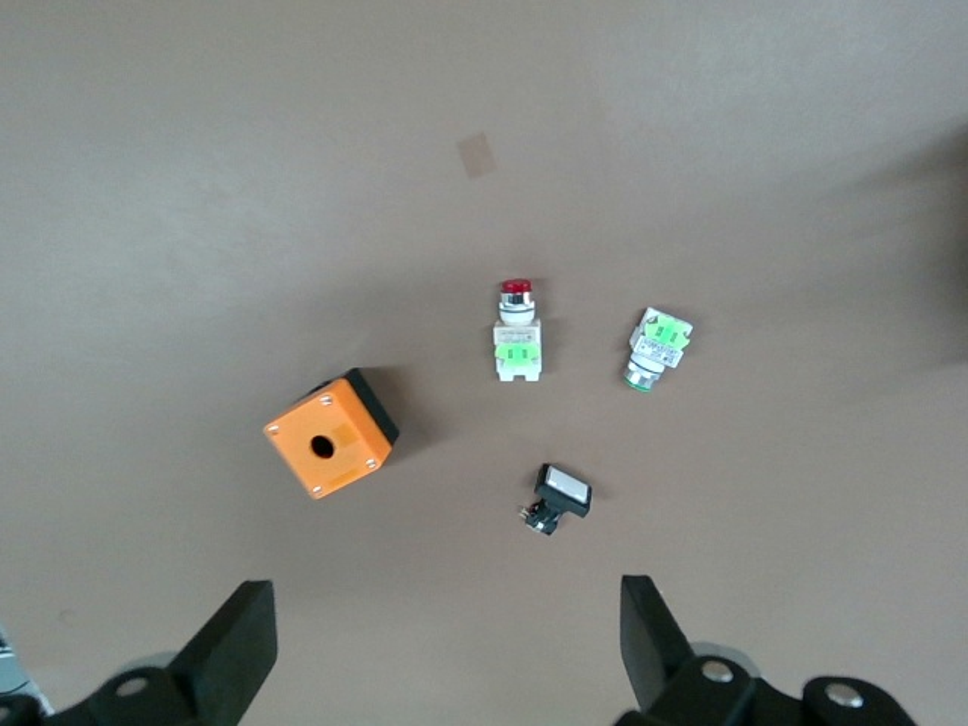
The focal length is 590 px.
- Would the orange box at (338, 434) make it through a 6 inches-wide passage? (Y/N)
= Y
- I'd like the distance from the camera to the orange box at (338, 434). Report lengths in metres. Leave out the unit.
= 0.476
